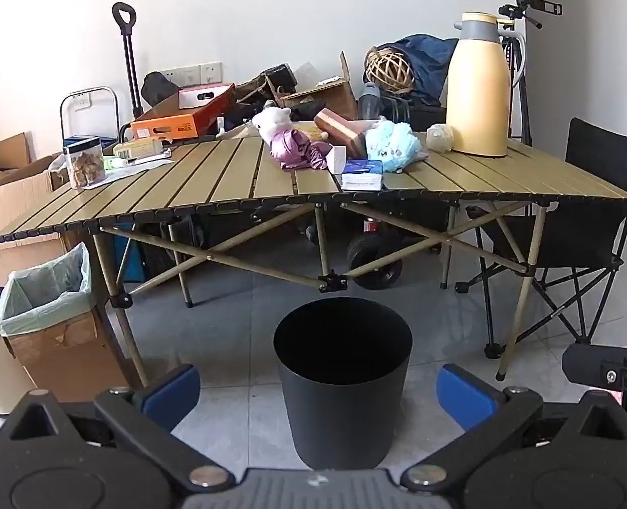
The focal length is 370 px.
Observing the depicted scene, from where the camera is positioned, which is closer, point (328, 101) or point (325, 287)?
point (325, 287)

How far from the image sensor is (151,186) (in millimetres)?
590

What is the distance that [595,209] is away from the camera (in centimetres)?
77.0

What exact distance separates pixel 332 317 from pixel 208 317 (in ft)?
1.800

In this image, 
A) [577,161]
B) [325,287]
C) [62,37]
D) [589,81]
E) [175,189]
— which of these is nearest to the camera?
[175,189]

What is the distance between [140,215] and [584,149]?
43.36 inches

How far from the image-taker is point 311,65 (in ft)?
4.185

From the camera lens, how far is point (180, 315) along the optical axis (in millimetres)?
1099

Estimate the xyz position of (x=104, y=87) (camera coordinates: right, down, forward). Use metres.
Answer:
(-0.893, -0.725, 1.298)

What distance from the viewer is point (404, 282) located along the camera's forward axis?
3.963 feet

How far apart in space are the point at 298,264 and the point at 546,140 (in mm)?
2172

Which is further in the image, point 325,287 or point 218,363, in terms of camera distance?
point 218,363

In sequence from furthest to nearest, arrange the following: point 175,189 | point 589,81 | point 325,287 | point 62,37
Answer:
point 589,81, point 62,37, point 325,287, point 175,189

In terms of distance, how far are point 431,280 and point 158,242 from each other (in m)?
0.915

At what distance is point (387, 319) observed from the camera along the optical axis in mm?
628

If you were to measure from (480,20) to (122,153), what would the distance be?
0.880 metres

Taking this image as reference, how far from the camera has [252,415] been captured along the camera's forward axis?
2.483ft

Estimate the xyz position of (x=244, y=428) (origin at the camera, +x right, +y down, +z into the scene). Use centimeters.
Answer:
(-14.9, 37.0, 72.2)

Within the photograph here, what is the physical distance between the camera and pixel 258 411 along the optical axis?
76.7 centimetres

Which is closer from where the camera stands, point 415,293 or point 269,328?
point 269,328

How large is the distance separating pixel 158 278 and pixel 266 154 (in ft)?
1.088

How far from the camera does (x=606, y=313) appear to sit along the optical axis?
3.166ft

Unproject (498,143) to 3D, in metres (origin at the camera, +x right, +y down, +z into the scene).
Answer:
(0.389, -0.239, 0.694)
